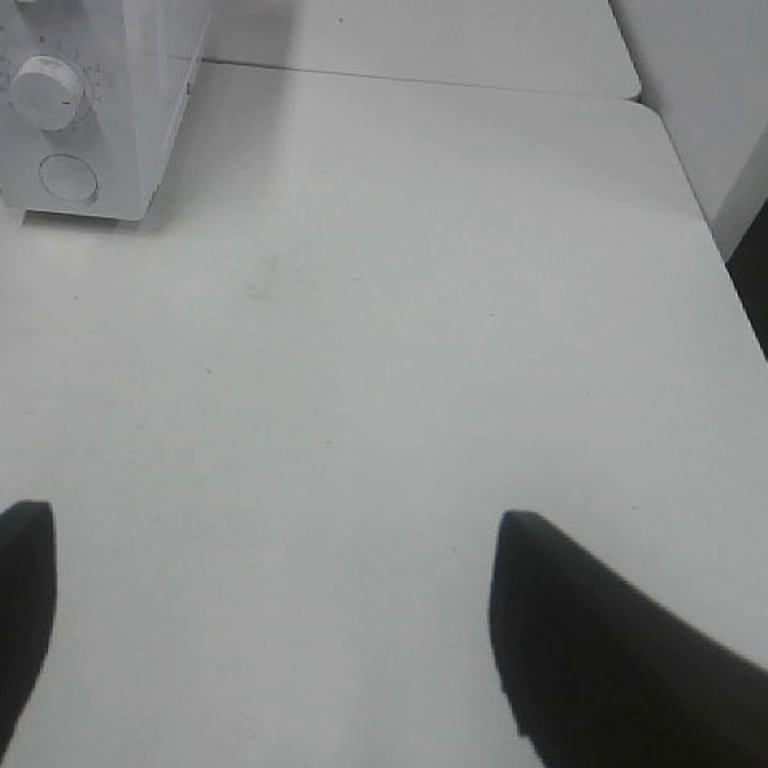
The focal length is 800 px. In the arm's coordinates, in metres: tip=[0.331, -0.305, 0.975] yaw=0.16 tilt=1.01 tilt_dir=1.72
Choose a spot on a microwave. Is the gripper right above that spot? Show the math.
Microwave: pixel (108, 96)
Spot straight below the gripper: below the image
Offset right in the image ≈ -0.090 m
Offset up in the image ≈ 0.349 m
Image right, in the arm's axes = (cos(yaw), sin(yaw)) = (cos(0.16), sin(0.16)) = (0.987, 0.159)
Image up, in the arm's axes = (-sin(yaw), cos(yaw)) = (-0.159, 0.987)
Move = offset right × image right + offset up × image up = -0.090 × (0.987, 0.159) + 0.349 × (-0.159, 0.987) = (-0.144, 0.330) m
New position = tip + move = (0.331, -0.305) + (-0.144, 0.330) = (0.187, 0.025) m
Length of the move = √((-0.144)² + 0.330²) = 0.360 m
Lined up (within 0.02 m)? 0.360 ≥ 0.02, so no
